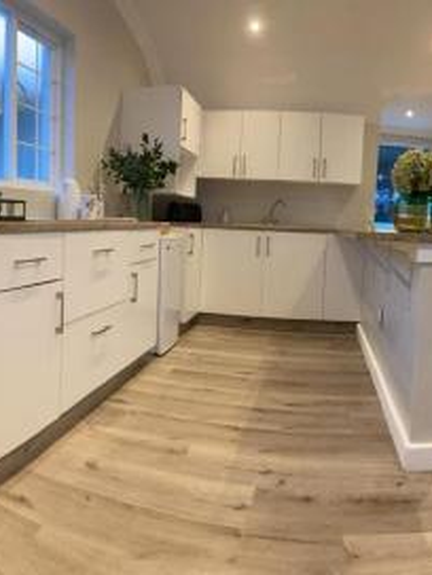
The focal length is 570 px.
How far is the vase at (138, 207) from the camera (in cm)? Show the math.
Edge pixels: (141, 190), (142, 221)
True size ≈ 23.5 cm
Apparent size = √((142 - 141)² + (221 - 190)²) = 31 px
Depth = focal length · true size / apparent size = 570 · 23.5 / 31 = 432.1 cm
